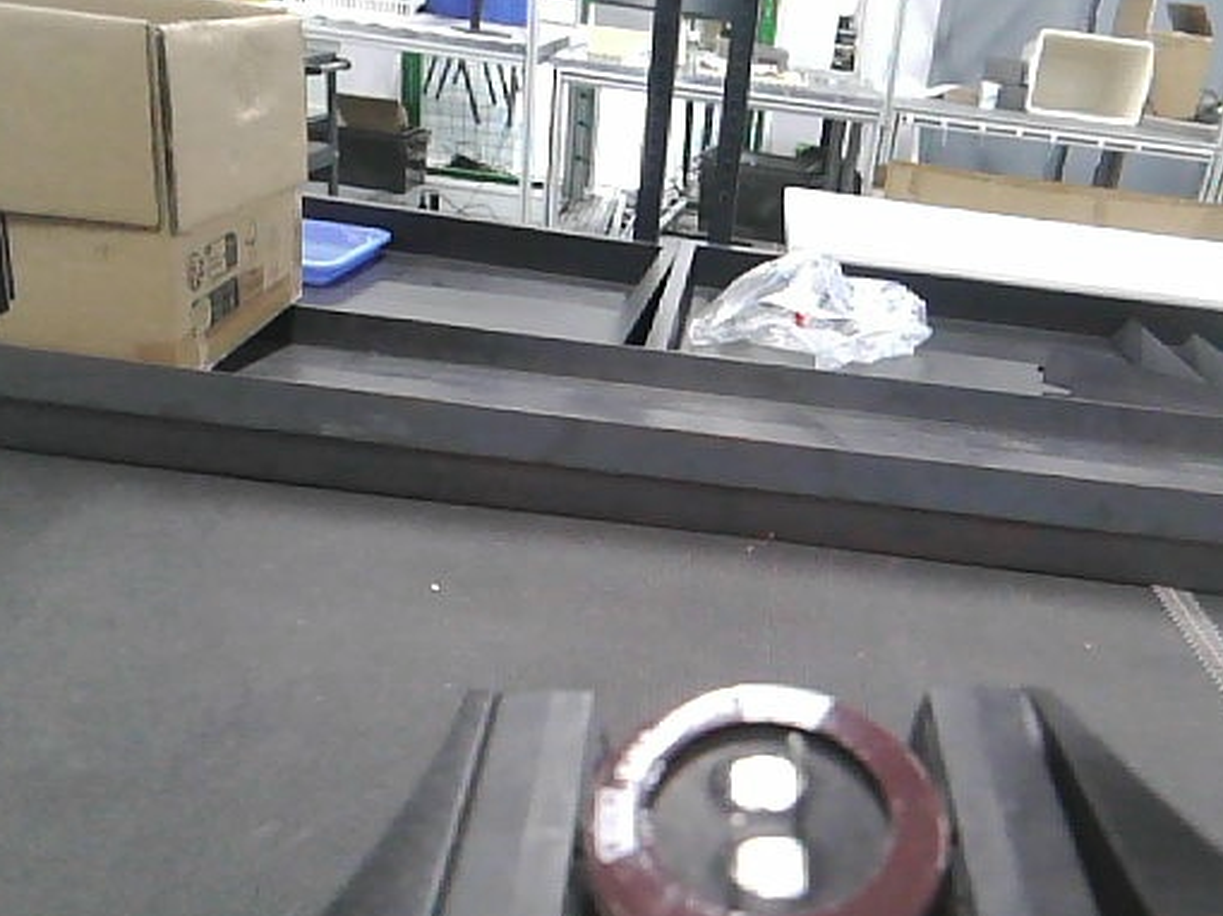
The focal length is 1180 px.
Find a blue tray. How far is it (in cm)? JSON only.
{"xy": [339, 250], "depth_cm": 160.6}
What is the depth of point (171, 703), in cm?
58.9
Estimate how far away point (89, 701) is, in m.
0.583
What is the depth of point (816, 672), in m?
0.677
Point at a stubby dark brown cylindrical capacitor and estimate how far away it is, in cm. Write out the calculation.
Pixel: (766, 828)
Endpoints: (588, 876), (943, 876)
Size in the image = 943 − 588 = 355 px
Physical size ≈ 2.5 cm
Depth = focal length × physical size ÷ size in the image = 1180 × 2.5 ÷ 355 = 8.3 cm
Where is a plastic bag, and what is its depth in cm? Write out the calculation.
Pixel: (797, 300)
Endpoints: (723, 292), (928, 332)
Size in the image = √((928 − 723)² + (332 − 292)²) = 209 px
Physical size ≈ 27.1 cm
Depth = focal length × physical size ÷ size in the image = 1180 × 27.1 ÷ 209 = 153.0 cm
